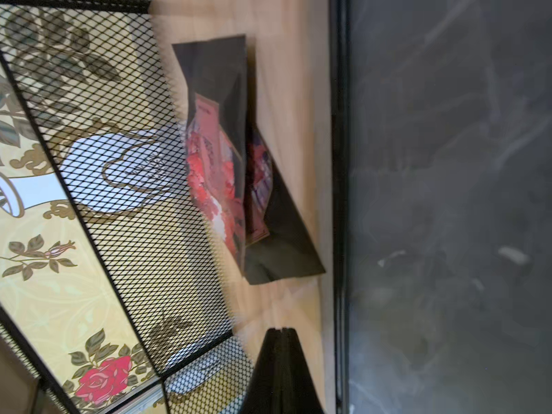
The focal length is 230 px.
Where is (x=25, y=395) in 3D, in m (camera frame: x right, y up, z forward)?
(-0.167, -0.117, 0.155)

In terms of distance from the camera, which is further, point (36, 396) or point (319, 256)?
point (36, 396)

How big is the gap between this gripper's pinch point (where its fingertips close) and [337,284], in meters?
0.033

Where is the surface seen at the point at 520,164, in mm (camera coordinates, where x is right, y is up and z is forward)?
(49, 8, 47)

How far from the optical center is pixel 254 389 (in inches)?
2.56

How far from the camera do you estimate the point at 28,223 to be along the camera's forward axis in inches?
13.43

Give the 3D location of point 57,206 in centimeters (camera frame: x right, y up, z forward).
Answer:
(-33.3, 0.1, 35.4)

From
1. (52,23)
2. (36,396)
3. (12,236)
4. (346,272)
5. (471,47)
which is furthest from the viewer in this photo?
(12,236)

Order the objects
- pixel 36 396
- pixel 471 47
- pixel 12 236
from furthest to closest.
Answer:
pixel 12 236, pixel 36 396, pixel 471 47

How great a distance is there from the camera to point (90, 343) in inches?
18.63

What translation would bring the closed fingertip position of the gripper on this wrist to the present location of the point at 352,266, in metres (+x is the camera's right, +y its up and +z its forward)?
(0.030, 0.029, -0.002)

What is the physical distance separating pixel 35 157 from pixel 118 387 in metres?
0.532

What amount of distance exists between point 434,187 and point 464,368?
0.175 ft

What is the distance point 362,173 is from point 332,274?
0.045m

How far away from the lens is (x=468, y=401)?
0.072 meters

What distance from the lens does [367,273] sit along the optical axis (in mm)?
88

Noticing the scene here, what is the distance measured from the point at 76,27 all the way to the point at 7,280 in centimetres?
35.6

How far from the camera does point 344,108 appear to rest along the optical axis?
74mm

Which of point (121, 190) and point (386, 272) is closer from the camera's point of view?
point (386, 272)

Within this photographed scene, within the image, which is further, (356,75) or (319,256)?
(319,256)

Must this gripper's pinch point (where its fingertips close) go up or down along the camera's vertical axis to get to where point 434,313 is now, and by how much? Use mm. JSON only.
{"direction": "up", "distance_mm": 21}

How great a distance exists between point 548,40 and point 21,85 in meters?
0.449

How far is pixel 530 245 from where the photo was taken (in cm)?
4.9

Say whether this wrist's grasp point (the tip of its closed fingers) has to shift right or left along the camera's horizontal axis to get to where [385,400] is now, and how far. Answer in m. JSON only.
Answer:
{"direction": "right", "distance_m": 0.048}

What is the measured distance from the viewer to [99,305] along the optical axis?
0.454m

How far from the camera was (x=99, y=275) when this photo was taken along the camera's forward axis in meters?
0.431

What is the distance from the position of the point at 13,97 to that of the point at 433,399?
469 millimetres
